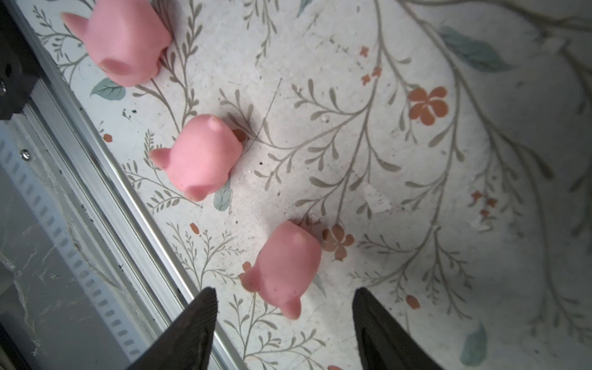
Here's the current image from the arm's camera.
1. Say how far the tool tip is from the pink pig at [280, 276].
0.9 cm
